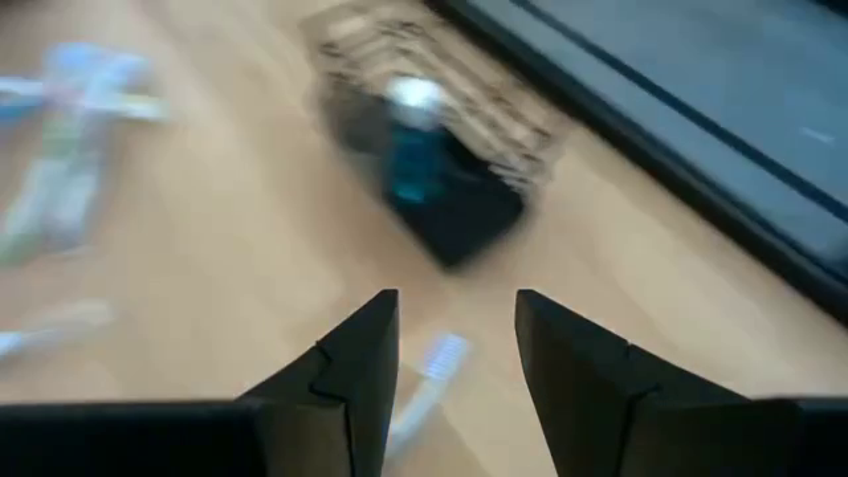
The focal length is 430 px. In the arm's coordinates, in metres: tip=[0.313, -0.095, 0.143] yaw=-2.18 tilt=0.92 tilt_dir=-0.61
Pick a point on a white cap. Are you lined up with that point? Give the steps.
White cap: at (414, 92)
Spot straight below the gripper: (440, 416)
Error right in the picture ≈ -0.016 m
Error up in the picture ≈ 0.146 m
Picture right, in the arm's axes = (cos(yaw), sin(yaw)) = (cos(-2.18), sin(-2.18)) = (-0.572, -0.820)
Picture up, in the arm's axes = (-sin(yaw), cos(yaw)) = (0.820, -0.572)
Move = error right · picture right + error up · picture up = -0.016 · (-0.572, -0.820) + 0.146 · (0.820, -0.572) = (0.129, -0.070) m
Target = tip + move = (0.313, -0.095) + (0.129, -0.070) = (0.442, -0.165) m
Length of the move = √(0.129² + (-0.070)²) = 0.147 m
Lined up (within 0.02 m)? 0.147 ≥ 0.02, so no
